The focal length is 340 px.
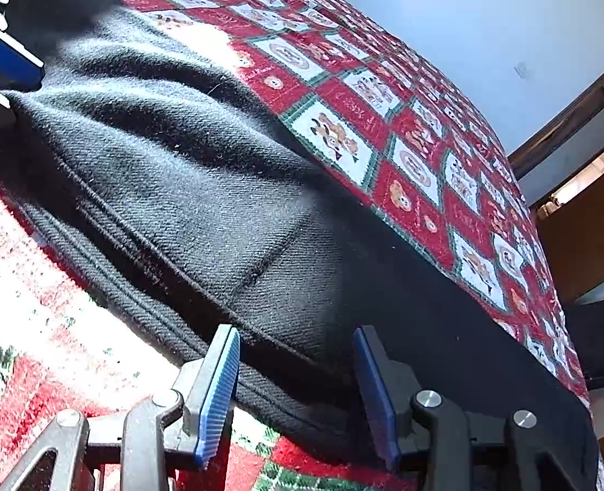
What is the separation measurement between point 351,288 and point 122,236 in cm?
10.1

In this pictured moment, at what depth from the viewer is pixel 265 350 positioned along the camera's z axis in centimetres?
12.3

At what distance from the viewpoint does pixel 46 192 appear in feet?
0.395

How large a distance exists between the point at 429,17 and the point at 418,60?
1057 millimetres

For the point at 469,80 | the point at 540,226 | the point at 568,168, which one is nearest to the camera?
the point at 469,80

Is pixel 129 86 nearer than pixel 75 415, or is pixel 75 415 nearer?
pixel 75 415

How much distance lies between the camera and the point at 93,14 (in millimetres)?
167

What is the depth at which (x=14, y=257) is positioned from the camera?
0.344ft

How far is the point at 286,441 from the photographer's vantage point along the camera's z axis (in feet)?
0.369

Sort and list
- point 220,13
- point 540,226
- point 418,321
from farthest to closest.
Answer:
point 540,226
point 220,13
point 418,321

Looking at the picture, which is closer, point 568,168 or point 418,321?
point 418,321

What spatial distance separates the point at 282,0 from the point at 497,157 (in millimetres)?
691

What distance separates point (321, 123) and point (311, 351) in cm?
21.3

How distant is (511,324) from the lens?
25.2 centimetres

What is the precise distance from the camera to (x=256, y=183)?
0.166 m

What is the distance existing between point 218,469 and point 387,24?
2483 mm

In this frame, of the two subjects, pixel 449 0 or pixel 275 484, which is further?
pixel 449 0

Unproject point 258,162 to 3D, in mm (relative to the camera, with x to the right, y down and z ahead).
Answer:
(-23, -43, 170)

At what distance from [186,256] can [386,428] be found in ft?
0.317

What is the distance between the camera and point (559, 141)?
3.035 metres

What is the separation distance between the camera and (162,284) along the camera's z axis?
0.407 feet

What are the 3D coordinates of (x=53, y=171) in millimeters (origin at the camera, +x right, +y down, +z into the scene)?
(-113, -34, 120)

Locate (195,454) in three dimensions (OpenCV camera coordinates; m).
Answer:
(-0.023, 0.047, 0.062)
